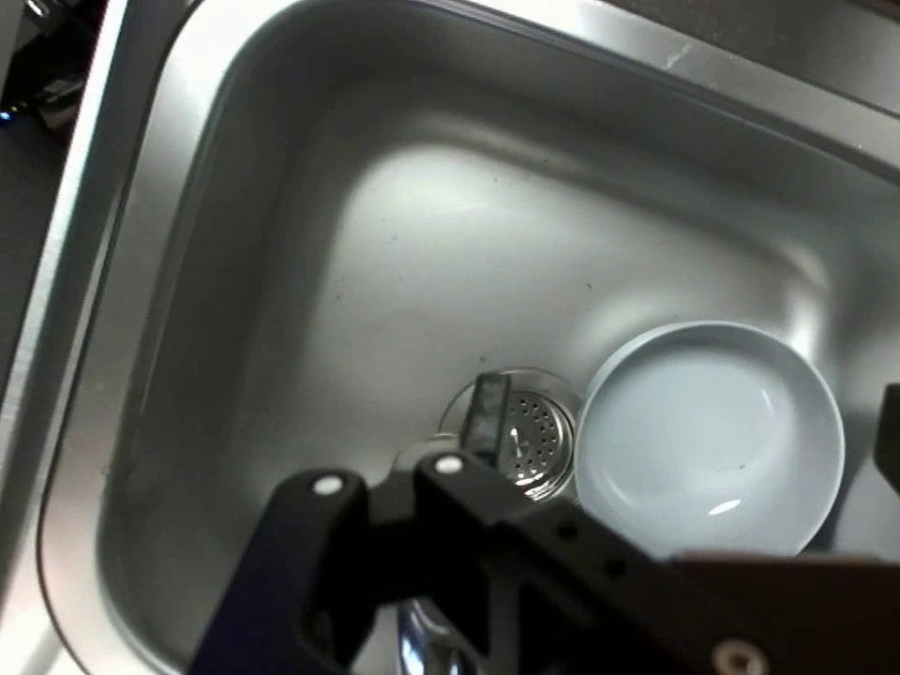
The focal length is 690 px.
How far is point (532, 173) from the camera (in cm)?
46.5
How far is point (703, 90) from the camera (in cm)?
33.3
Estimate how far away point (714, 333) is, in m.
0.46
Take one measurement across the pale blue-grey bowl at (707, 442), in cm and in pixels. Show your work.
Real size ≈ 17.6 cm
Edge pixels: (577, 439), (844, 439)
Size in pixels = 844 - 577 = 267 px
